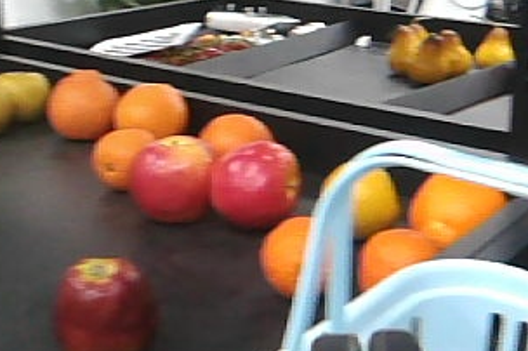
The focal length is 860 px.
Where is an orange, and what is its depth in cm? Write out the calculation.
Position in the image: (113, 152)
Opposite edges: (102, 180), (131, 128)
Size in the image = sqrt((131 - 102)^2 + (180 - 128)^2) = 60 px
True size: about 6.8 cm
Depth = focal length * true size / size in the image = 860 * 6.8 / 60 = 97.5 cm
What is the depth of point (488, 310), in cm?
47.8
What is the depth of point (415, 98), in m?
1.323
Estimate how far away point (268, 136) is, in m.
1.016
